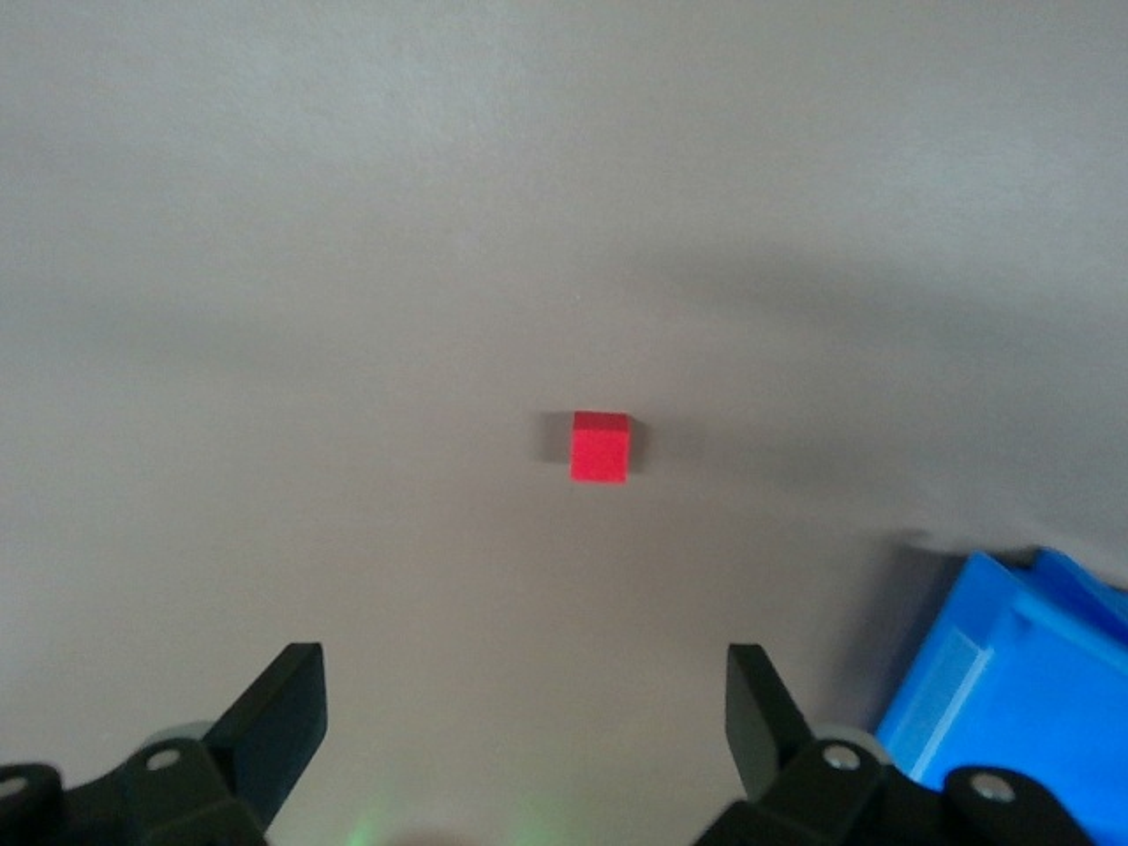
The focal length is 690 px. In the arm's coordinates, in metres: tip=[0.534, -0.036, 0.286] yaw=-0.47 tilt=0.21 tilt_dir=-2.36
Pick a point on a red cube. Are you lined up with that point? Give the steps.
Red cube: at (600, 446)
Where the gripper would land: (582, 401)
Gap right in the image ≈ 0.012 m
Gap up in the image ≈ -0.021 m
Image right, in the arm's axes = (cos(yaw), sin(yaw)) = (cos(-0.47), sin(-0.47)) = (0.892, -0.453)
Image up, in the arm's axes = (-sin(yaw), cos(yaw)) = (0.453, 0.892)
Move = gap right × image right + gap up × image up = 0.012 × (0.892, -0.453) + (-0.021) × (0.453, 0.892) = (0.001, -0.024) m
New position = tip + move = (0.534, -0.036) + (0.001, -0.024) = (0.535, -0.060) m
Length of the move = √(0.001² + (-0.024)²) = 0.024 m
Lined up (within 0.02 m)? 0.024 ≥ 0.02, so no
